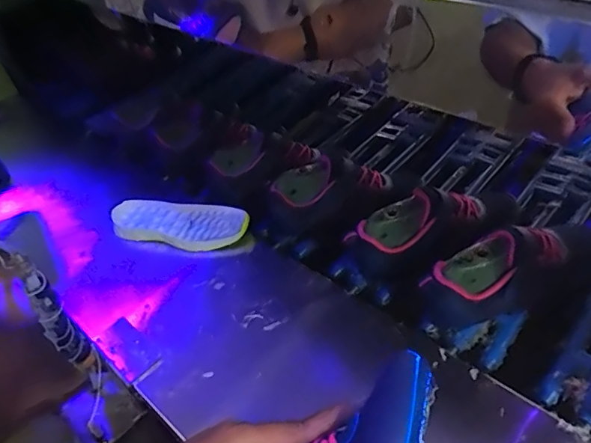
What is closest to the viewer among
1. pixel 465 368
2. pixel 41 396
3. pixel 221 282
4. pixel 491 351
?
pixel 465 368

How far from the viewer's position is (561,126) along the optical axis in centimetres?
51.2

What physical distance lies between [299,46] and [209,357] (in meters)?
0.731

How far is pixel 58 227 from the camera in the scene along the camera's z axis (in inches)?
28.46

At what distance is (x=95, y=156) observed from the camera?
0.966 m

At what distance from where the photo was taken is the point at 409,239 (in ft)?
1.917

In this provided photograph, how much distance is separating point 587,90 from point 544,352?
306mm

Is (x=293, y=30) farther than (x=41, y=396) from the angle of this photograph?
Yes

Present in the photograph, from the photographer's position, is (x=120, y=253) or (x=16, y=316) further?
(x=16, y=316)

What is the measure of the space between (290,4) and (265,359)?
71.0 cm

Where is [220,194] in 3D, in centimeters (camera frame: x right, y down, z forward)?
(-12.0, -4.2, 75.3)

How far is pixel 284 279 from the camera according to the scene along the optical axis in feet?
1.982

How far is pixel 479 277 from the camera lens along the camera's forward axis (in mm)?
508

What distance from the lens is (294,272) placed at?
608 mm

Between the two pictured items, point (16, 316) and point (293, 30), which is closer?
point (16, 316)

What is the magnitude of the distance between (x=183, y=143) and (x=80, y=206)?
0.661 ft

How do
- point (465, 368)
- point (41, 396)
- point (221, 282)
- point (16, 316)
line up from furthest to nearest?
1. point (16, 316)
2. point (41, 396)
3. point (221, 282)
4. point (465, 368)

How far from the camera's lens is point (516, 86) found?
2.142 feet

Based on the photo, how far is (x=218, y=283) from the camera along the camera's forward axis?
606mm

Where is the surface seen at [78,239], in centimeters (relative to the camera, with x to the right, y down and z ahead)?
(-32.4, 2.6, 70.4)

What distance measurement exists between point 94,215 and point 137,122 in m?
0.223

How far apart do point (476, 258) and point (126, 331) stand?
0.409 metres

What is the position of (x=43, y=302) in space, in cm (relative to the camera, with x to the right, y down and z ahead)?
(-24.2, 7.8, 45.2)
